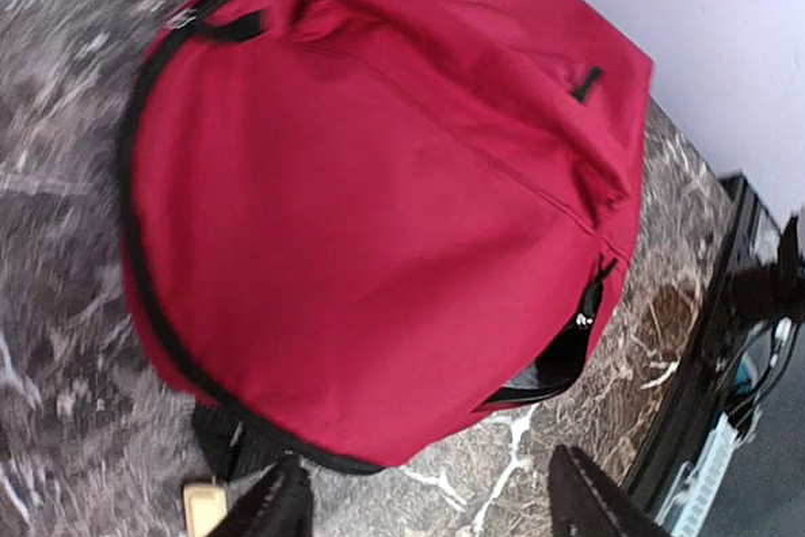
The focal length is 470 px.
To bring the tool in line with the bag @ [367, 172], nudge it left.
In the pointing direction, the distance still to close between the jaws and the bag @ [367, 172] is 15.4 centimeters.
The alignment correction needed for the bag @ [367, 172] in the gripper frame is 3.0 centimeters left and 2.0 centimeters up.
